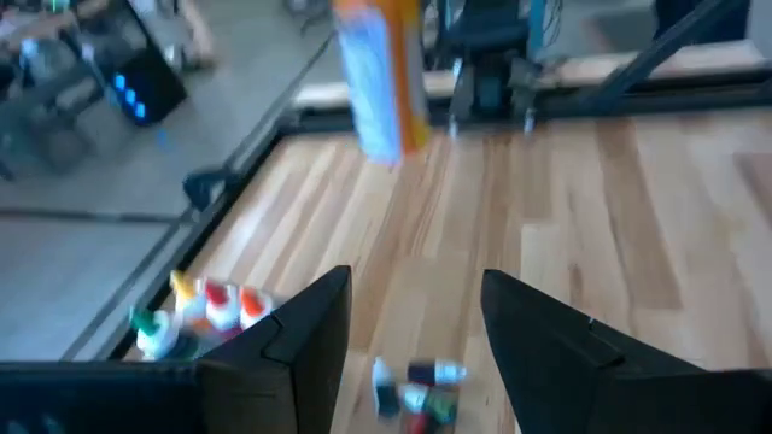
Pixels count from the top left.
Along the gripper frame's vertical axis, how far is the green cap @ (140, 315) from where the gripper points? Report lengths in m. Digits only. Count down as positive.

0.115

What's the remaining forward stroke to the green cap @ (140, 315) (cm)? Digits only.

15.8

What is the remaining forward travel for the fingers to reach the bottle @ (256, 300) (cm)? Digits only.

16.0

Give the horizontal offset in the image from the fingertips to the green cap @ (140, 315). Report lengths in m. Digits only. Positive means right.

-0.201

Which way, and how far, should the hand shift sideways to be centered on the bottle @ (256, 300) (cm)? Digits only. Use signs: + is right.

-11.1

